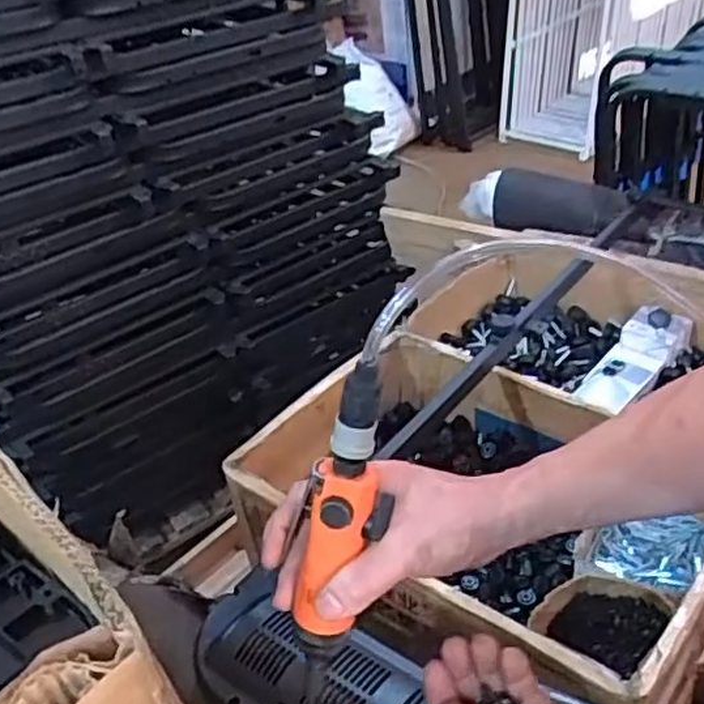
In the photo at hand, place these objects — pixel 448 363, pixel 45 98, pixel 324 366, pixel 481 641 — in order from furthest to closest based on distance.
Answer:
pixel 324 366 > pixel 45 98 > pixel 448 363 > pixel 481 641

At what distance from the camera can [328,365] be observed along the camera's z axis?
1.975 metres

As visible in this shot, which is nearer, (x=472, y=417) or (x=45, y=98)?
(x=472, y=417)

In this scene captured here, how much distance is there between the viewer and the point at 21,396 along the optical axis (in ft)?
4.880

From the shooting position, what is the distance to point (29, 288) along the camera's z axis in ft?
4.761

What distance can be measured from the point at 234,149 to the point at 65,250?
0.383 m

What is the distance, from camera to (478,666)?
505 mm

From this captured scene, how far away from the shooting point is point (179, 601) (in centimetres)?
74.0

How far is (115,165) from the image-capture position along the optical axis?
1.491 m

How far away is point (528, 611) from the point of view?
82.8 cm

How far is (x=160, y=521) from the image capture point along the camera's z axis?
1792 mm

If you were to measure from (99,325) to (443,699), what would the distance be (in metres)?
1.199

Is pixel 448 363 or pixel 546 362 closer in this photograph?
pixel 448 363

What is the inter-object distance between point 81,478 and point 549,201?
3.586 ft

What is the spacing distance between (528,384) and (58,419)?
1.002m

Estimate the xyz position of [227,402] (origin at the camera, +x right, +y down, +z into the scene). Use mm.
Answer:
(-280, 120, 1790)

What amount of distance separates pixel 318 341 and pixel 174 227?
491mm

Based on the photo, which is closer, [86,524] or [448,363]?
[448,363]

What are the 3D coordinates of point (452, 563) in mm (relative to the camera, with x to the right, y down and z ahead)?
(62, 131, 463)

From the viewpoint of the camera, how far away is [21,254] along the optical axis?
1432mm

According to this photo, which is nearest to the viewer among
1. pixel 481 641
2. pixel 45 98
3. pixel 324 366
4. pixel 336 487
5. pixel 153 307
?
pixel 336 487

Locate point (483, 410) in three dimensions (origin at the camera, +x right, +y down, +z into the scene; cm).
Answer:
(18.2, 8.2, 103.8)

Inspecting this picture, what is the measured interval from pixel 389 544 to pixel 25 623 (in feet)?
0.657
